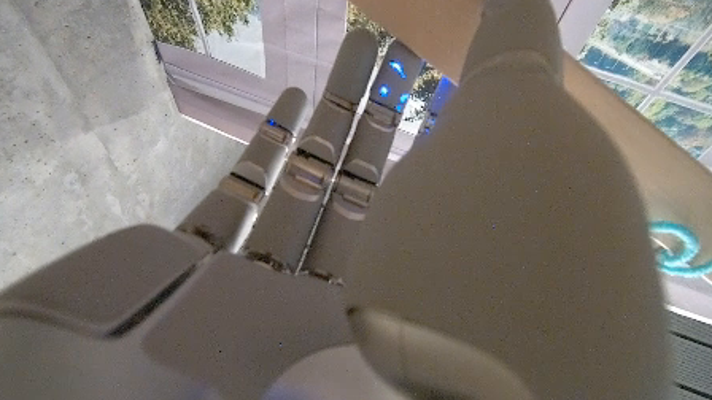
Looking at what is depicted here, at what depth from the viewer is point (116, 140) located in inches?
31.27

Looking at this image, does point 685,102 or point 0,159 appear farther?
point 0,159

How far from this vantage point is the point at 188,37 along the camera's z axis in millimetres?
671

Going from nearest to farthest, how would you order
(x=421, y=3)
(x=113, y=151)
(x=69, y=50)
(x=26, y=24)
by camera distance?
(x=421, y=3)
(x=26, y=24)
(x=69, y=50)
(x=113, y=151)

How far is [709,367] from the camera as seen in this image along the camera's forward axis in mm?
1338

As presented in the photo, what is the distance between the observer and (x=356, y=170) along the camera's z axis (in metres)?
0.125

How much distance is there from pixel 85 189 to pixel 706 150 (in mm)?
1109

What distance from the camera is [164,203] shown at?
3.382 feet

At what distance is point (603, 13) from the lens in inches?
16.67

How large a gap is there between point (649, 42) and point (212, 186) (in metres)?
1.213

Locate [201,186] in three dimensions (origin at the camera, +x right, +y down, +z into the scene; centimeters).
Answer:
(-51.2, -4.2, 118.3)

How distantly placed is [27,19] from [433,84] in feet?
2.101

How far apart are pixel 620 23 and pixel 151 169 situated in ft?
3.285

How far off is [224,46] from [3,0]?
29.9 cm

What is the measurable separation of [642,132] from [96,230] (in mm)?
985

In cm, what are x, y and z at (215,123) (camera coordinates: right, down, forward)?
(-32.7, -16.7, 83.0)

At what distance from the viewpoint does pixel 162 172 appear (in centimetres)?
97.8

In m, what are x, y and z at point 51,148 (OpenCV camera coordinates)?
(-0.557, -0.088, 0.661)

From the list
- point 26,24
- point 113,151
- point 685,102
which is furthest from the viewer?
point 113,151

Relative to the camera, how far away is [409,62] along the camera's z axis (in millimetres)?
135

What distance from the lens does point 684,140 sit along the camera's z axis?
19.63 inches

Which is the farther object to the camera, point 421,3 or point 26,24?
point 26,24

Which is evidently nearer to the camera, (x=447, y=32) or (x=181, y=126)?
(x=447, y=32)
